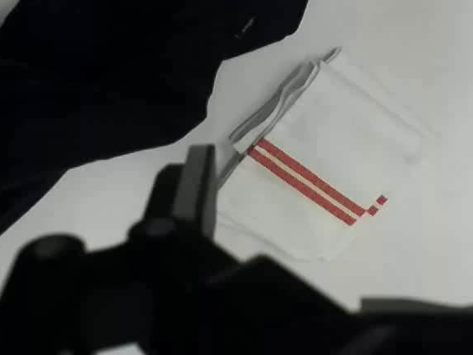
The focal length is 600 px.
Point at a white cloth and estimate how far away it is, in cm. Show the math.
Location: (328, 142)
Endpoints: (249, 231), (388, 94)
Apparent size = √((388 − 249)² + (231 − 94)²) = 195 px
True size ≈ 18.9 cm
Distance from the camera = focal length × true size / apparent size = 600 × 18.9 / 195 = 58.2 cm
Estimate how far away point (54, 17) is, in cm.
49.6
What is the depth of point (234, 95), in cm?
54.5
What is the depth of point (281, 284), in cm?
9.4
